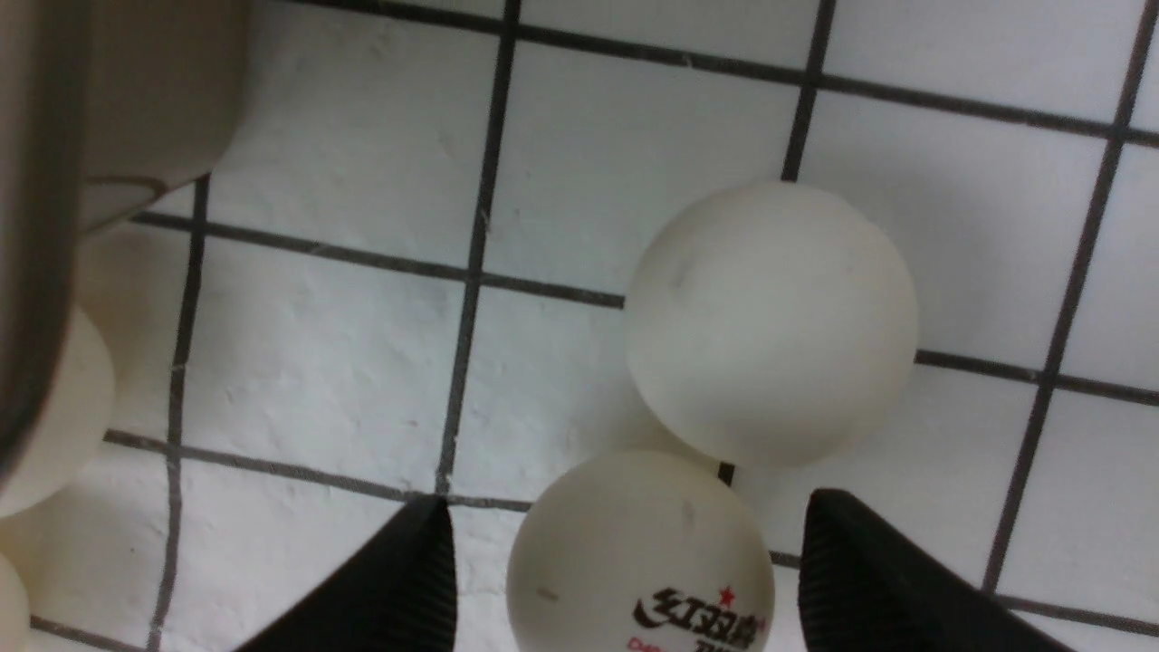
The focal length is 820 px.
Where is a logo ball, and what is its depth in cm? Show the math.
Location: (638, 553)
Edge pixels: (511, 551), (767, 551)
Size in the image = 767 - 511 = 256 px
Physical size ≈ 3.7 cm
Distance from the camera = focal length · physical size / size in the image = 820 · 3.7 / 256 = 11.9 cm
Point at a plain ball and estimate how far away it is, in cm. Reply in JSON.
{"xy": [770, 321], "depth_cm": 10.2}
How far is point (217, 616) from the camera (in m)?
0.15
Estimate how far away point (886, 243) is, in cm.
11.0
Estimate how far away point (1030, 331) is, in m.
0.14
